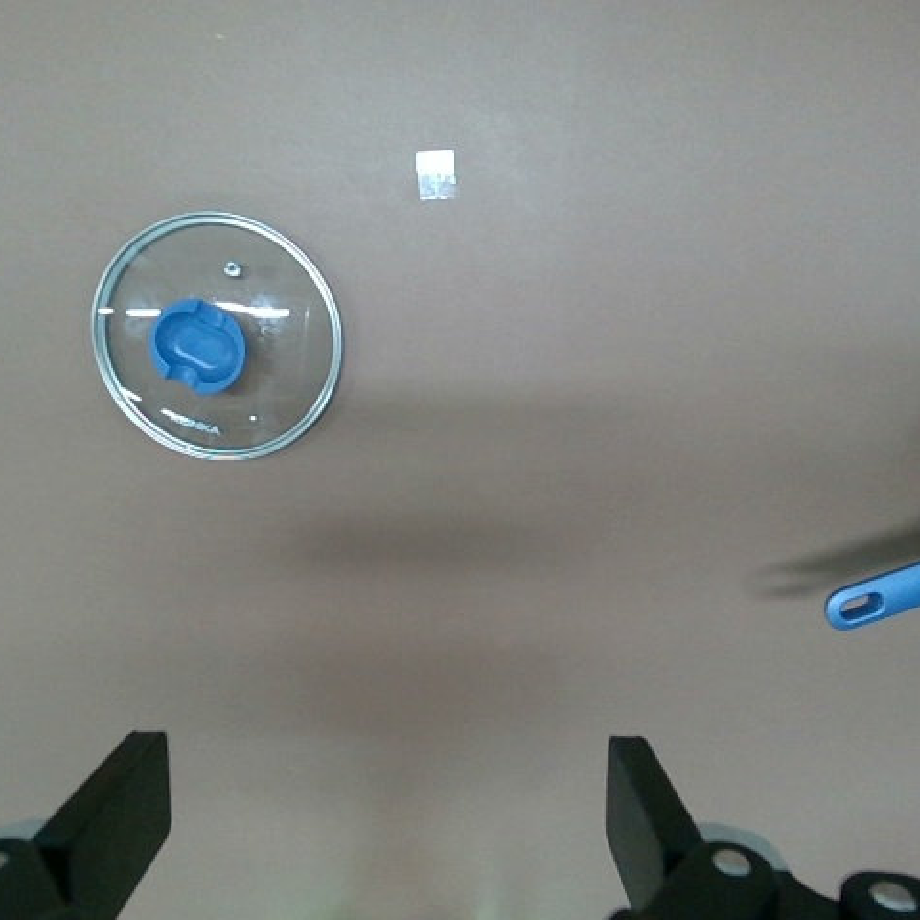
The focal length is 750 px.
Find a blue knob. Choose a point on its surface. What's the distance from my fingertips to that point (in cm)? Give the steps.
Where the fingertips would meet: pixel (392, 749), depth ≈ 16.4 cm
Blue knob: pixel (196, 336), depth ≈ 46.7 cm
Forward = object depth − fingertip depth = 46.7 − 16.4 = 30.3 cm
Right of the fingertips ≈ -14.3 cm
Down from the fingertips ≈ -14.5 cm
Distance = √(forward² + right² + down²) = √(30.3² + (-14.3)² + (-14.5)²) = 36.5 cm
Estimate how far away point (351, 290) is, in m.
0.51
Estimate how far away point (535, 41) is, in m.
0.47
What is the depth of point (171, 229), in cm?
49.7
